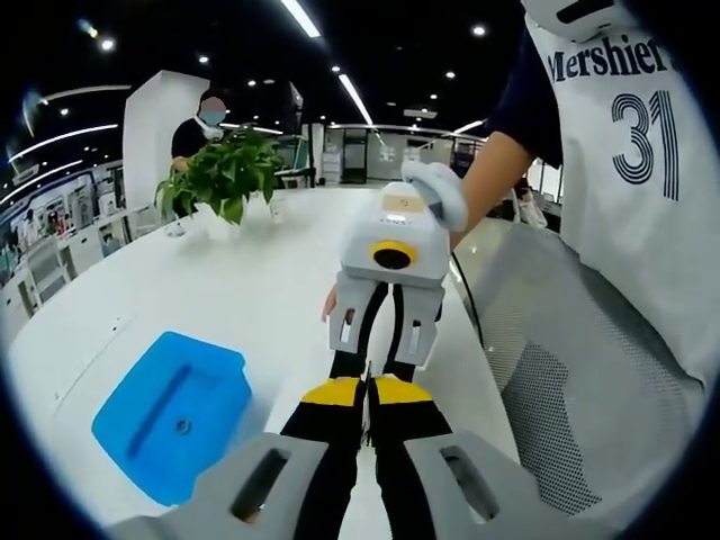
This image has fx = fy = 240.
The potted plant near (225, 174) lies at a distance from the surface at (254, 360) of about 17.6 in.
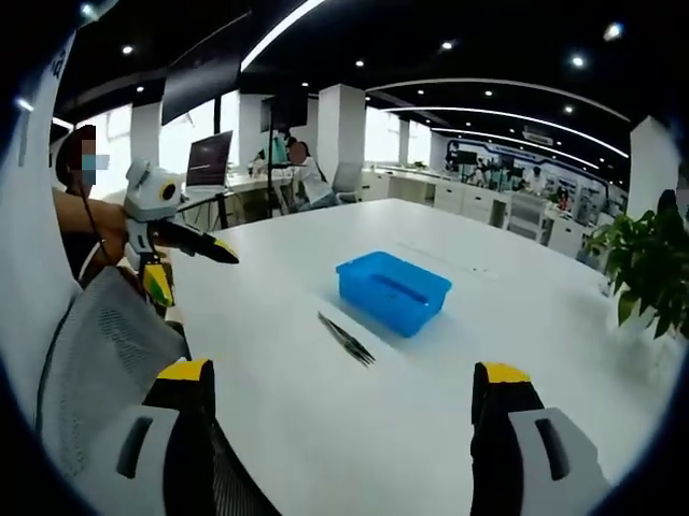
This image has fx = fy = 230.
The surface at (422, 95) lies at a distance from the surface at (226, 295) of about 210.8 in.
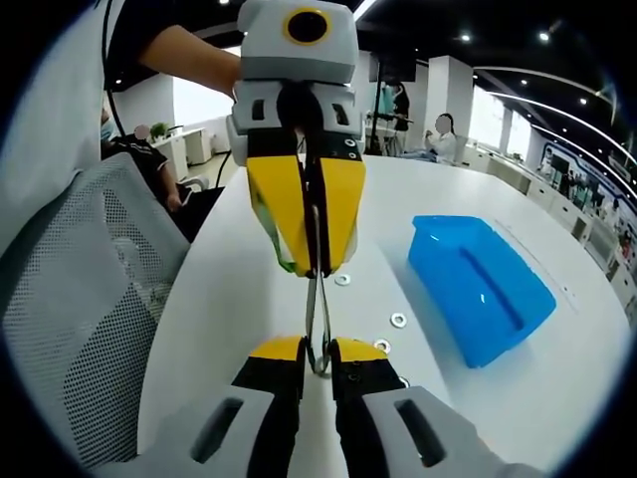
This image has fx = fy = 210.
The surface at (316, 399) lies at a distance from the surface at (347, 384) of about 2.9 in.
